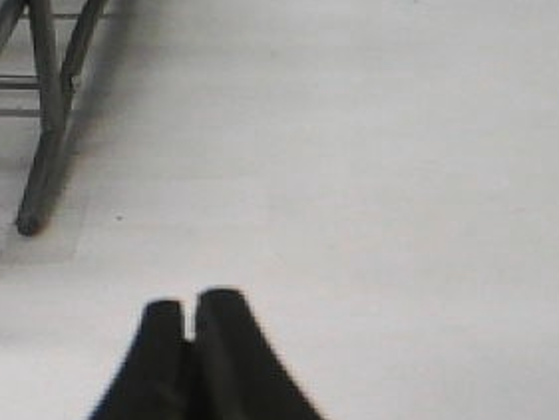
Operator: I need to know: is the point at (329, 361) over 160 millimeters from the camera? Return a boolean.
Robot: true
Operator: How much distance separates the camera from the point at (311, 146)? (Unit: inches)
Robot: 17.3 inches
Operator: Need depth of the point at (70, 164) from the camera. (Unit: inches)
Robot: 16.9 inches
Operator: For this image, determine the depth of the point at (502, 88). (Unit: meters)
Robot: 0.475 meters
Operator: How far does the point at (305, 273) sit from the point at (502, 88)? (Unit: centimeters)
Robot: 16.0 centimeters
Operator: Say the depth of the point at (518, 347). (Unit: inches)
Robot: 13.8 inches
